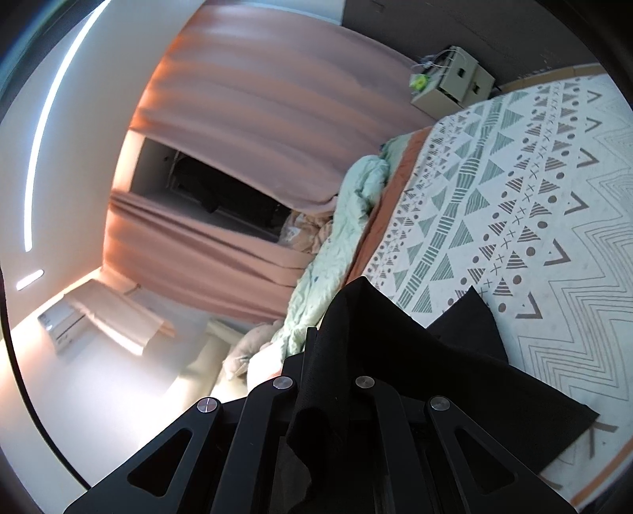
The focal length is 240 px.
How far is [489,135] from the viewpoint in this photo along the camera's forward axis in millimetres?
402

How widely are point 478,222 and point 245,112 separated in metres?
1.517

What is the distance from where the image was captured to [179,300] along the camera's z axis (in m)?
1.789

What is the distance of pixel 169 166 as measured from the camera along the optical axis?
1875mm

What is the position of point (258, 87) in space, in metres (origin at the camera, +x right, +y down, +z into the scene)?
(-0.399, -1.206, 1.215)

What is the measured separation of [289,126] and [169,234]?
3.676 feet

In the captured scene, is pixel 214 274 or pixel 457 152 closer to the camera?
pixel 457 152

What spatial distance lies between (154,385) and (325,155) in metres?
1.870

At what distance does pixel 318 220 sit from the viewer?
4.954 feet

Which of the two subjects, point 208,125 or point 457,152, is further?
point 208,125

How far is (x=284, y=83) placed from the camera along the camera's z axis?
1206 mm

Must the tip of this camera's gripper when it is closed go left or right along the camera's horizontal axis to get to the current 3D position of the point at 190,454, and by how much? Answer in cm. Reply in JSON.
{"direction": "left", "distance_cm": 3.6}

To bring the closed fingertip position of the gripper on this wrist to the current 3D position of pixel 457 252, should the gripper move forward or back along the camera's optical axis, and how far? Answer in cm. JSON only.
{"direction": "forward", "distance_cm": 30.3}

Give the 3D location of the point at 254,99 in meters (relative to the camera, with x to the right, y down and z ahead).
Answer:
(-0.424, -1.126, 1.255)

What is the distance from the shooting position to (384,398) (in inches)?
2.85

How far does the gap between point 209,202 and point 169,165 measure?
0.766 m

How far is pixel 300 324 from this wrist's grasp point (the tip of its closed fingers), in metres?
1.142

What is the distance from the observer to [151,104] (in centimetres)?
115.6

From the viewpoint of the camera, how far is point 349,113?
1.284 m

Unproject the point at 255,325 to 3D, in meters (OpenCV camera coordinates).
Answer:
(-0.519, 0.421, 1.880)

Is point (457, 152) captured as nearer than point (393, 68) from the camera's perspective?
Yes

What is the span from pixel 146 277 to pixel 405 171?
2.067 metres

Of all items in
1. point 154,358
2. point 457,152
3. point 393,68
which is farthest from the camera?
point 154,358

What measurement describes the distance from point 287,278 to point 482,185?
1.376 meters

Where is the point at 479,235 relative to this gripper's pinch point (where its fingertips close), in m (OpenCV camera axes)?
(0.293, -0.105, 0.251)

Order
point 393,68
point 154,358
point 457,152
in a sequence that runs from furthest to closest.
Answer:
point 154,358 > point 393,68 > point 457,152

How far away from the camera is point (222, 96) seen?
48.10 inches
